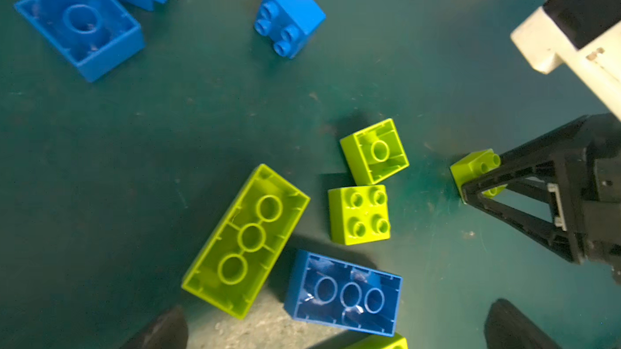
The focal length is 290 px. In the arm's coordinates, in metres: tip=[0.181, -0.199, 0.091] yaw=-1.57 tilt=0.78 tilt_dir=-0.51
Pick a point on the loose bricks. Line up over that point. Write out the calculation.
Loose bricks: pixel (355, 214)
Spot straight below the gripper: (277, 275)
Gap right in the image ~ 0.047 m
Gap up in the image ~ 0.026 m
Image right, in the arm's axes = (cos(yaw), sin(yaw)) = (cos(-1.57), sin(-1.57)) = (0.001, -1.000)
Image up, in the arm's axes = (-sin(yaw), cos(yaw)) = (1.000, 0.001)
Move = gap right * image right + gap up * image up = 0.047 * (0.001, -1.000) + 0.026 * (1.000, 0.001) = (0.026, -0.047) m
Goal = tip + move = (0.181, -0.199) + (0.026, -0.047) = (0.207, -0.246) m
Distance to move = sqrt(0.026**2 + (-0.047)**2) = 0.054 m
Already lined up (within 0.02 m)? 0.054 >= 0.02, so no
